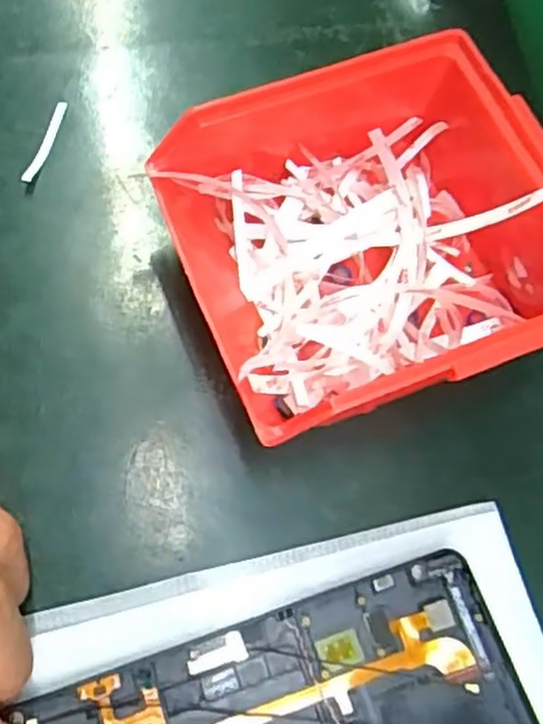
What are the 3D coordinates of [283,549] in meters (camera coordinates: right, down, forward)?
(0.003, 0.066, 0.268)

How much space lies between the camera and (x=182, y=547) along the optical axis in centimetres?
26.5

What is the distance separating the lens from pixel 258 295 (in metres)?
0.29

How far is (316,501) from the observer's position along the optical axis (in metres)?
0.28

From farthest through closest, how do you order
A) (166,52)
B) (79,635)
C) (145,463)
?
(166,52)
(145,463)
(79,635)

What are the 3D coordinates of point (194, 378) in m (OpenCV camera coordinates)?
(-0.032, 0.006, 0.285)

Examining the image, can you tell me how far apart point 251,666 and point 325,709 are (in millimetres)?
27

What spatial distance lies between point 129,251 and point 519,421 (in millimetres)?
171

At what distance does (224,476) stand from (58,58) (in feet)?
0.70

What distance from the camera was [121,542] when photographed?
0.26 meters

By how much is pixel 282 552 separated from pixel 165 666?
0.181 feet

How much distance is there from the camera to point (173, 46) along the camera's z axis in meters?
0.34

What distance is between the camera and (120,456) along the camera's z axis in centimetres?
27.3

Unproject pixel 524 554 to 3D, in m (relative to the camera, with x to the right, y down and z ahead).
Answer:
(0.090, 0.068, 0.281)

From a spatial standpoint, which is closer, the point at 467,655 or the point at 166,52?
the point at 467,655

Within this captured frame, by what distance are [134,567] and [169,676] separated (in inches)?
1.43

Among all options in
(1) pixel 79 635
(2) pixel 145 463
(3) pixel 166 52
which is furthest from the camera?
(3) pixel 166 52

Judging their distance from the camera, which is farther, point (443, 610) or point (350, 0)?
point (350, 0)

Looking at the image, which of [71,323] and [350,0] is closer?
[71,323]

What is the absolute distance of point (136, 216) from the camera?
0.987 ft

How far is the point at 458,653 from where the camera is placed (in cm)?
26.4

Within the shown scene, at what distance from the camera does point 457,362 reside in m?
0.23

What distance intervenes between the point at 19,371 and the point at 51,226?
6.6 cm
